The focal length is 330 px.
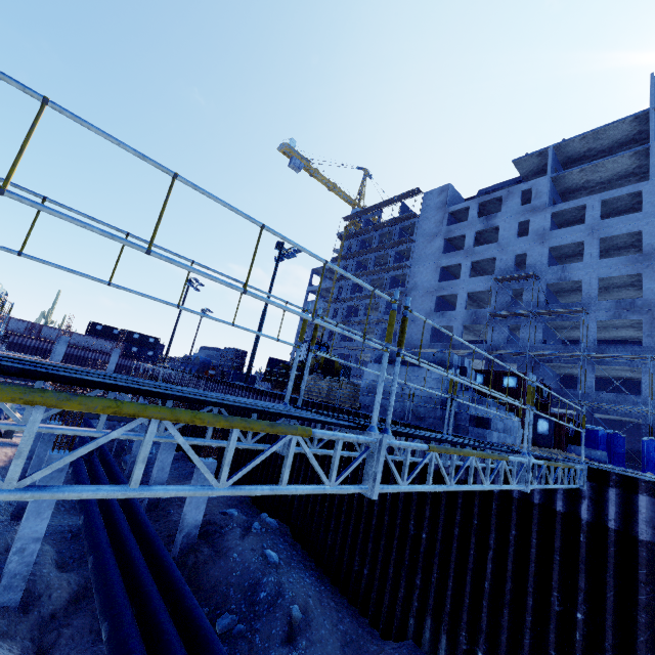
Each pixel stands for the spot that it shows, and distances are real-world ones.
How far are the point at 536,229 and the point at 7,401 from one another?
138ft

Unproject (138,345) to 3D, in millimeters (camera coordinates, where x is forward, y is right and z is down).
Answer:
(64438, -37152, 3524)

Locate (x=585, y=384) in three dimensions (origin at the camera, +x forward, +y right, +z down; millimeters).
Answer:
(27719, 21872, 4807)

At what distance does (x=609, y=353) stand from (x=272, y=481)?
1132 inches

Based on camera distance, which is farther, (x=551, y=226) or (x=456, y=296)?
(x=456, y=296)

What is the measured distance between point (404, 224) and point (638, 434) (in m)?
36.1

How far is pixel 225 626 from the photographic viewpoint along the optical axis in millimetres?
10008

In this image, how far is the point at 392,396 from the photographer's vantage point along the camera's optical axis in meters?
3.24

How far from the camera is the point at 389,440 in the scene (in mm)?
3189

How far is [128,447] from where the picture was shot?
23938 millimetres

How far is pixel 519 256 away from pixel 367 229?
24.0m

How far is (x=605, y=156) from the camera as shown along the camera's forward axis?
1419 inches

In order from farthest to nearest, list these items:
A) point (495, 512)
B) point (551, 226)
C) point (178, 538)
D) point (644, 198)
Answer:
point (551, 226), point (644, 198), point (178, 538), point (495, 512)

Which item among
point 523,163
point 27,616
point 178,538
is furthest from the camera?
point 523,163

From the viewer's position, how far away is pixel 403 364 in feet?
47.8

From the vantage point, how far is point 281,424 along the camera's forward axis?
2.40 metres

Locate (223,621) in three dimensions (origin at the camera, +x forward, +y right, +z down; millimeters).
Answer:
(10109, -3207, 9083)

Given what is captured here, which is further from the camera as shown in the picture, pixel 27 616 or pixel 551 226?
pixel 551 226

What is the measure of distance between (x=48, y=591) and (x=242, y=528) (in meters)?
6.58

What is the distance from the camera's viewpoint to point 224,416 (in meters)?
2.12

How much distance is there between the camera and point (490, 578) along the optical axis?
8.80 meters

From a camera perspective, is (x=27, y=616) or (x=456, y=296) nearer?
(x=27, y=616)

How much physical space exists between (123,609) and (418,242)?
152 feet
